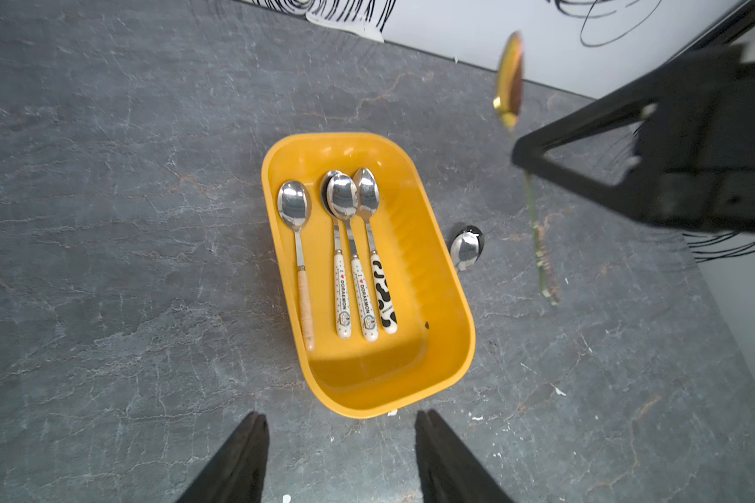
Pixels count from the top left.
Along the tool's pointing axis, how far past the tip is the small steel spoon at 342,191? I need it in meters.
0.257 meters
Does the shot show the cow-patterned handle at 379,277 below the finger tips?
no
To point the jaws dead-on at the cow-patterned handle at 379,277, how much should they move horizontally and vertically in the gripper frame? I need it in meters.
right: 0.042 meters; down: 0.071 meters
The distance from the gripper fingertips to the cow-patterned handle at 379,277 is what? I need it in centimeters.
22.7 centimeters
